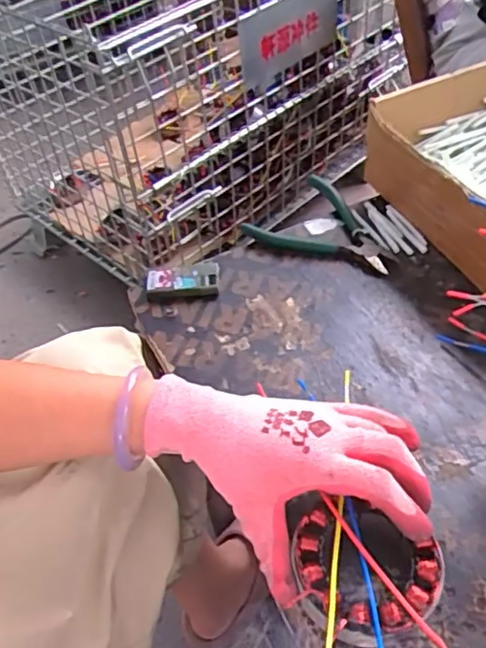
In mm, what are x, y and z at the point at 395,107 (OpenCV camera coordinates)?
(148, -209, 591)

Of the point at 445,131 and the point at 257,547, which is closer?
the point at 257,547

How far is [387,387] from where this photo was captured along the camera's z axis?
0.48m

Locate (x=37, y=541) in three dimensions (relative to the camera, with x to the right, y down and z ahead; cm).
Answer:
(-14.5, 15.4, 42.0)

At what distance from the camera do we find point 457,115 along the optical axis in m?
0.63

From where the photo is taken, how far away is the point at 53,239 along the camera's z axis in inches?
59.50

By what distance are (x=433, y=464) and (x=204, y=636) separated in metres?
0.44

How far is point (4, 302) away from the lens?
143.6 cm

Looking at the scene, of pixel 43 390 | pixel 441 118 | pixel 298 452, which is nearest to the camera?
pixel 298 452

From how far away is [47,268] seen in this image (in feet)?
4.83

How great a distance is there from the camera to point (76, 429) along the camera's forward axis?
1.283 ft

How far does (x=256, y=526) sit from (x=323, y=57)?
1.03m

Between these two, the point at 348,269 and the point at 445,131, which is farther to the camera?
the point at 445,131

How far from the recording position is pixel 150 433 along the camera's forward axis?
1.219ft

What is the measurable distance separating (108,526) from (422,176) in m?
0.41

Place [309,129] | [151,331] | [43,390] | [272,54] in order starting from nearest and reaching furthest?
[43,390], [151,331], [272,54], [309,129]

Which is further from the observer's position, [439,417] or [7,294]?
[7,294]

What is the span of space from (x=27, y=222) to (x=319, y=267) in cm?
120.1

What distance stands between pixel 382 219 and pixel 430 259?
0.210 feet

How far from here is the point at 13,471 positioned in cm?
42.2

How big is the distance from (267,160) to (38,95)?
497 mm

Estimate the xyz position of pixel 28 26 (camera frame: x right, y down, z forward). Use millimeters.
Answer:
(-401, -556, 1124)

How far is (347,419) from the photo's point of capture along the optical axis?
38.1 centimetres
